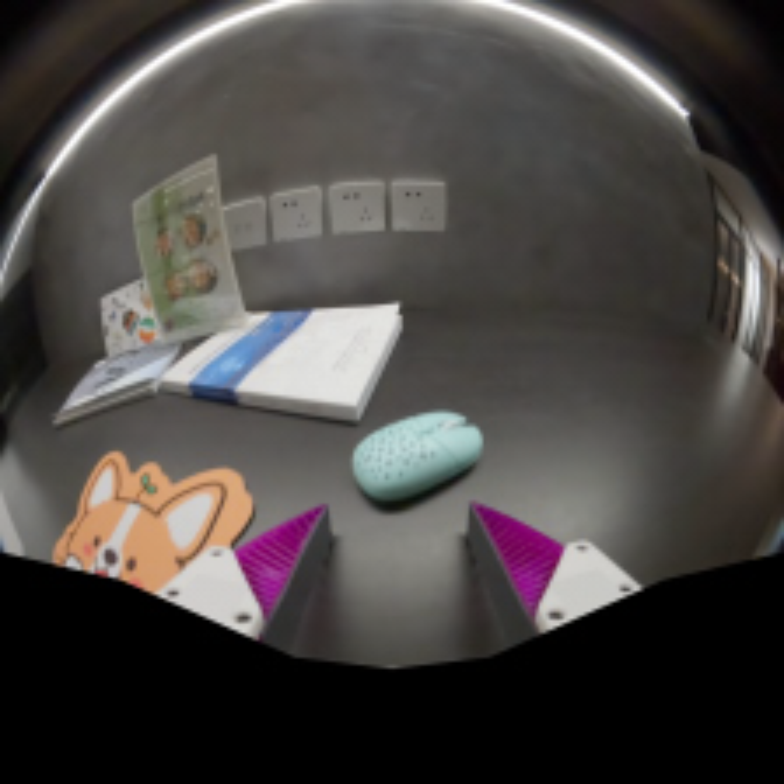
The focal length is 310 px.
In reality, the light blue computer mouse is 0.05 metres wide.
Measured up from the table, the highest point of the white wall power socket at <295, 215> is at 0.23 metres.
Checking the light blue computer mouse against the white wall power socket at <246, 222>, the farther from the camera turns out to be the white wall power socket.
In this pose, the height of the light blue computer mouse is 0.04 metres.
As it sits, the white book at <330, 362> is 0.03 metres tall.
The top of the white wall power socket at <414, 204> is 0.23 metres above the table.
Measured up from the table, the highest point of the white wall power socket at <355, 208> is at 0.23 metres.
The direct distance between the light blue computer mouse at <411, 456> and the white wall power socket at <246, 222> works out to 0.49 metres.
